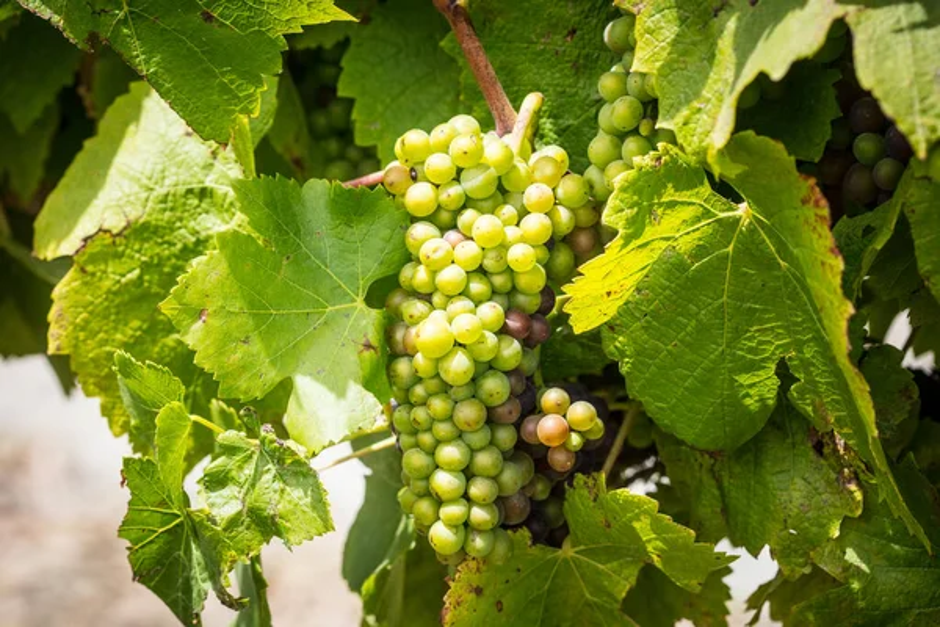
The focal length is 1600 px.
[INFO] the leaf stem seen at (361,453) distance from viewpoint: 70.8 centimeters
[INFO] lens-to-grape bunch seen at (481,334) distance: 60.7 centimeters
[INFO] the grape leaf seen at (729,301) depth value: 61.8 centimeters
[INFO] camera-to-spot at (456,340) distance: 61.1 centimeters
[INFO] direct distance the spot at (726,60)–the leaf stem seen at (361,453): 24.9 centimeters
